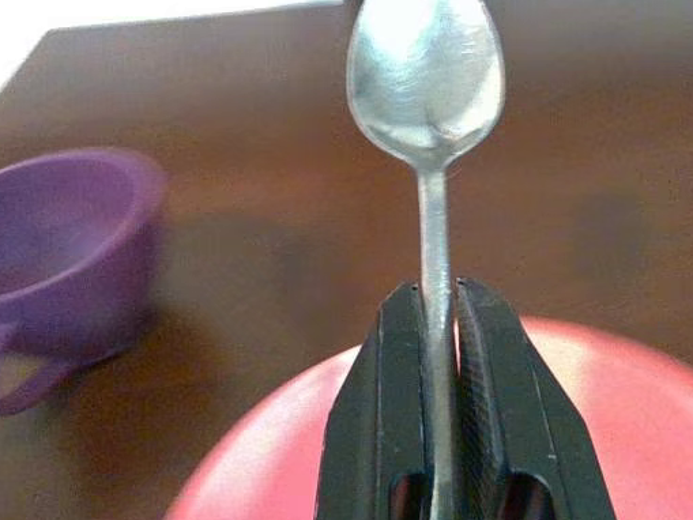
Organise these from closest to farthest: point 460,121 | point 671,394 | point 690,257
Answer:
point 460,121 < point 671,394 < point 690,257

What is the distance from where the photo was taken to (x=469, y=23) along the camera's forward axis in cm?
13.0

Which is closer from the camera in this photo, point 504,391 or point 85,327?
point 504,391

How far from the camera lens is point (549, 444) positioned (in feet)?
0.222

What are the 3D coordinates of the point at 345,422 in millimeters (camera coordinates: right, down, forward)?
(0, 21, 74)

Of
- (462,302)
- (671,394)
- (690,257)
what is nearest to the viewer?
(462,302)

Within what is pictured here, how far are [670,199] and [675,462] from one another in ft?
0.597

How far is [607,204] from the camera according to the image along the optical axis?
315 millimetres

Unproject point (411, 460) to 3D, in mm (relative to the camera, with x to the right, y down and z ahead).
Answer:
(8, 24, 66)

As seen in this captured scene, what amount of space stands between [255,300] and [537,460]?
0.232 meters

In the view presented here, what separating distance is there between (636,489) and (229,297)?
0.653ft

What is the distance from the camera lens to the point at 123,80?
50.9 cm

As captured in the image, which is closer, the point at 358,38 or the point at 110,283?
the point at 358,38

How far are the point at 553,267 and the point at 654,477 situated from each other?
0.123 metres

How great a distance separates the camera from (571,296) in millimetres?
267

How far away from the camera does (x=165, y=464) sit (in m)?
0.224

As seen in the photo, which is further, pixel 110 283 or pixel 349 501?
pixel 110 283

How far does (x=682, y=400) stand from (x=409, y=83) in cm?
15.6

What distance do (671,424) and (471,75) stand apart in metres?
0.146

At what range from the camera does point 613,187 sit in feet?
1.071

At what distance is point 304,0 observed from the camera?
592 millimetres

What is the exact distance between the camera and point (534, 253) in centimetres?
29.2

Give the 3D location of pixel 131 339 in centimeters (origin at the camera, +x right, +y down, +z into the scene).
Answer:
(-10.2, 3.7, 26.9)
